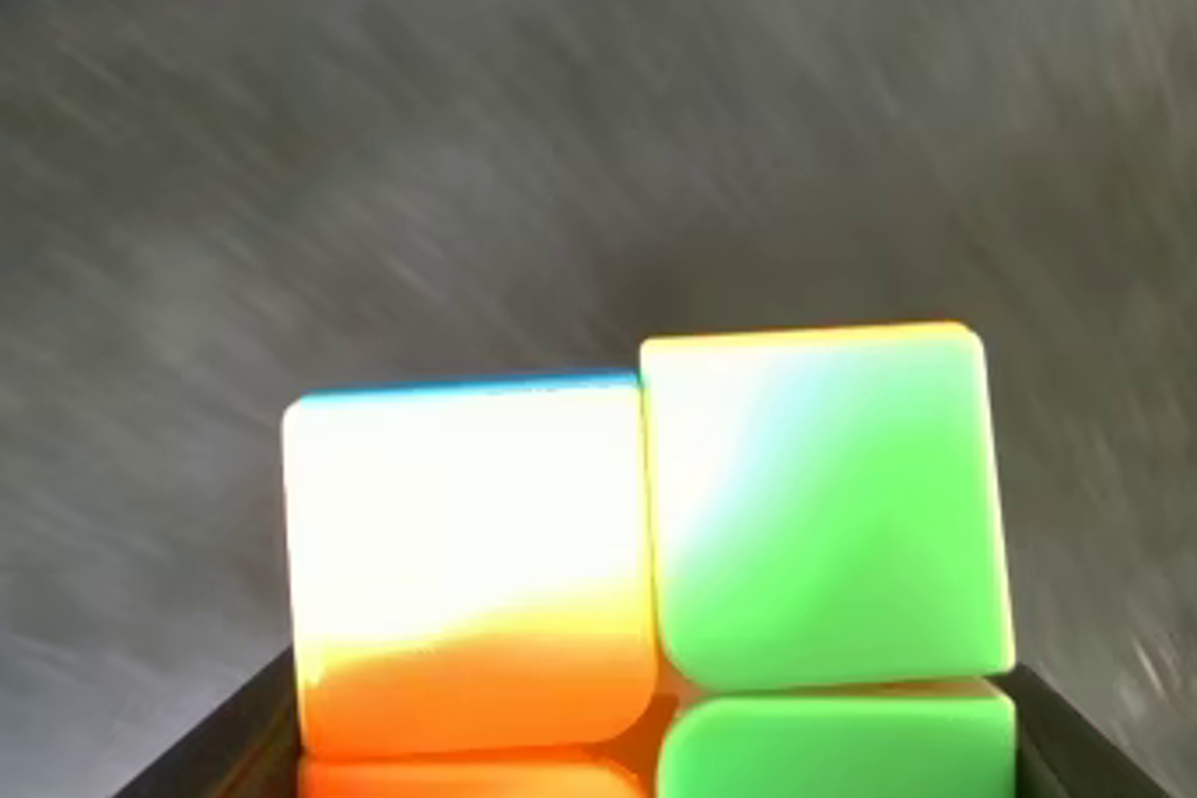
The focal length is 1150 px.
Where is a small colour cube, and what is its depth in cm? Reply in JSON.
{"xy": [824, 491], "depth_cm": 9.1}
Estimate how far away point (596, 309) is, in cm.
19.3
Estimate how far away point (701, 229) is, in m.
0.196
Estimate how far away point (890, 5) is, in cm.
20.4
